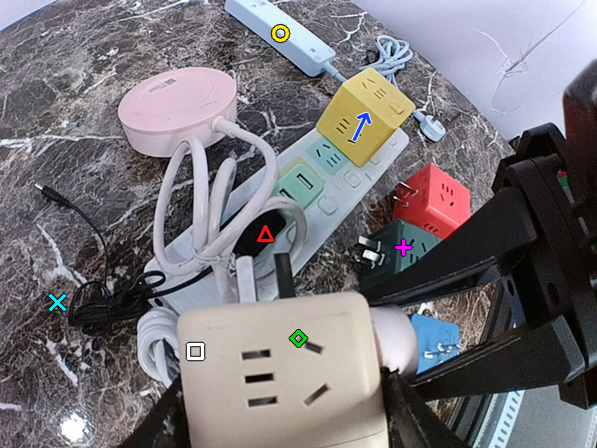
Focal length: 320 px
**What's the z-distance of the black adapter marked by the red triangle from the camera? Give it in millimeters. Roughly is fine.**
236 millimeters

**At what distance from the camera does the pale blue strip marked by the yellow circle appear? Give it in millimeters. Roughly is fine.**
346 millimeters

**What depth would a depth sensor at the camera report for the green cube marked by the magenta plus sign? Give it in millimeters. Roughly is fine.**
244 millimeters

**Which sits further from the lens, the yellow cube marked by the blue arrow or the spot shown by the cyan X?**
the yellow cube marked by the blue arrow

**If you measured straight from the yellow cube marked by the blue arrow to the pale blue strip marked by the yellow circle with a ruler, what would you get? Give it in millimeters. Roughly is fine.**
185 millimeters

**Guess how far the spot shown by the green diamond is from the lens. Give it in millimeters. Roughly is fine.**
80 millimeters

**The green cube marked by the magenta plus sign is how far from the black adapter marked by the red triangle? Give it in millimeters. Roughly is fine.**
109 millimeters

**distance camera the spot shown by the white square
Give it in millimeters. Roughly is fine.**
76 millimeters

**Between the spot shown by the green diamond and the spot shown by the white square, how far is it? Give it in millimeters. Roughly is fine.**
27 millimeters

